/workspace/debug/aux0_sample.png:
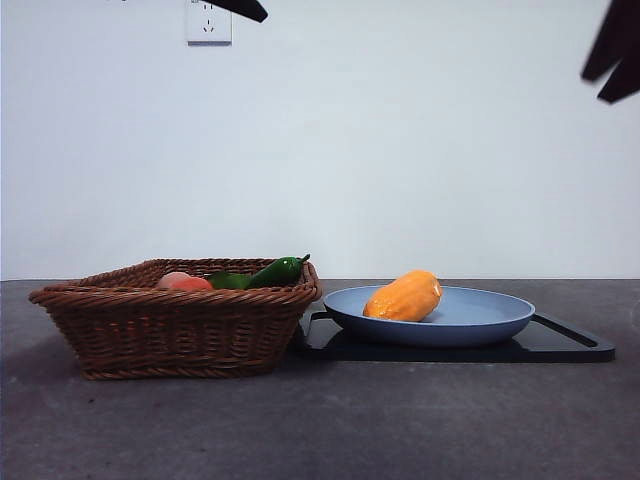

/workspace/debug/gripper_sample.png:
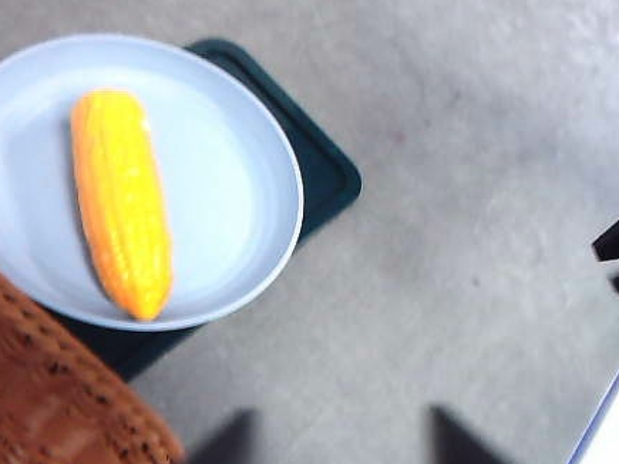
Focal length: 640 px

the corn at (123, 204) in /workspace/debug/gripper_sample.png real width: 47 millimeters.
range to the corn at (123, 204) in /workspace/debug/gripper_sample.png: 366 millimeters.
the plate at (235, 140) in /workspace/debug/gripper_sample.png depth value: 458 millimeters.
